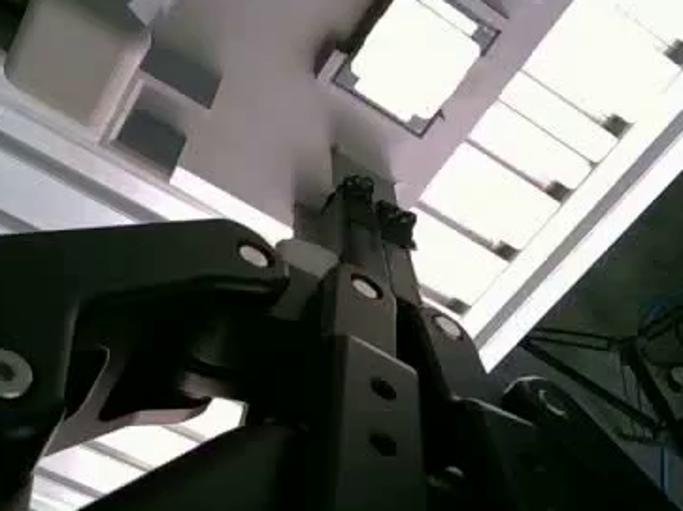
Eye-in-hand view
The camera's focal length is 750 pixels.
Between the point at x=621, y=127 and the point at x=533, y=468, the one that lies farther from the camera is the point at x=621, y=127.
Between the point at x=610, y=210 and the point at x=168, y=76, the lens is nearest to the point at x=168, y=76.
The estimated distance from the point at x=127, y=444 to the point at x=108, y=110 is 30.3 centimetres.
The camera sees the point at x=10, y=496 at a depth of 7.2 centimetres.
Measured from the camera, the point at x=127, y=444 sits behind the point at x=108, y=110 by 25.2 centimetres.
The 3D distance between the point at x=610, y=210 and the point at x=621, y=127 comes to 4.2 centimetres.
